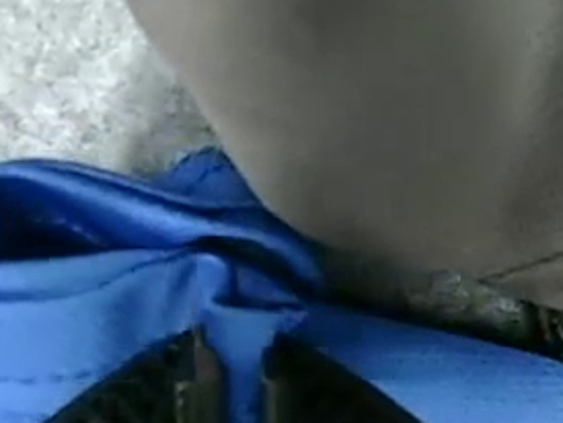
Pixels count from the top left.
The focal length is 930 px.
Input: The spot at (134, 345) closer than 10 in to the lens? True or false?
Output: true
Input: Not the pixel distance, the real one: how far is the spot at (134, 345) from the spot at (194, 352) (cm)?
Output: around 0.9 cm
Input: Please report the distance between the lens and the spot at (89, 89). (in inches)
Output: around 5.1 in
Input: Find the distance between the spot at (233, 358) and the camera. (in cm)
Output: around 12.8 cm
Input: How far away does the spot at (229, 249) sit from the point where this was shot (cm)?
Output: around 12.8 cm
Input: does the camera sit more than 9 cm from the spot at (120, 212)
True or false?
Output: true
